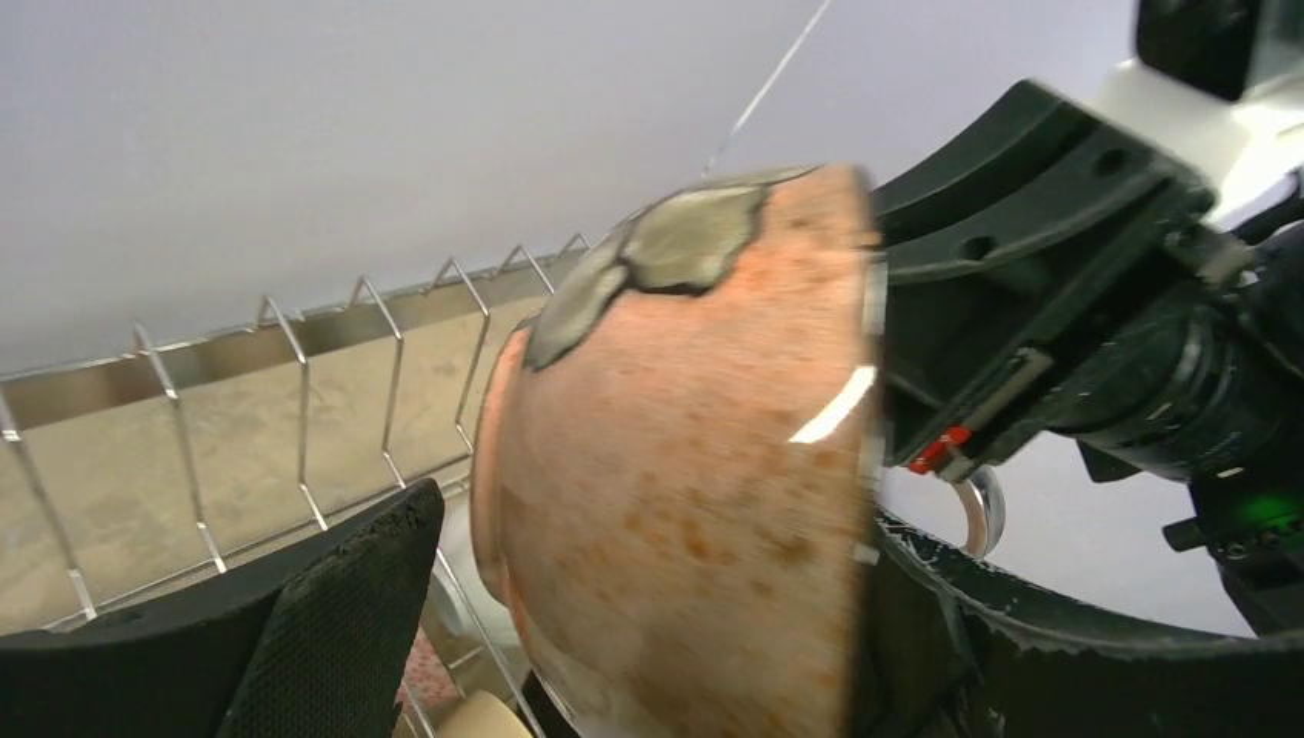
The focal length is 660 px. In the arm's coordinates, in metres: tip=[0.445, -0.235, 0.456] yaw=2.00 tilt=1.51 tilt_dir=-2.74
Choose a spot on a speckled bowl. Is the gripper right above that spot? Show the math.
Speckled bowl: pixel (692, 494)
Spot straight below the gripper: (627, 486)
Gap right in the image ≈ -0.016 m, ignoring height (the point only appears right of the landing spot because of the viewpoint)
Gap up in the image ≈ -0.033 m
Image right, in the arm's axes = (cos(yaw), sin(yaw)) = (cos(2.00), sin(2.00)) = (-0.416, 0.909)
Image up, in the arm's axes = (-sin(yaw), cos(yaw)) = (-0.909, -0.416)
Move = gap right * image right + gap up * image up = -0.016 * (-0.416, 0.909) + (-0.033) * (-0.909, -0.416) = (0.037, -0.001) m
Target = tip + move = (0.445, -0.235) + (0.037, -0.001) = (0.482, -0.236) m
Length of the move = sqrt(0.037^2 + (-0.001)^2) = 0.037 m
Lined up (within 0.02 m)? 0.037 >= 0.02, so no
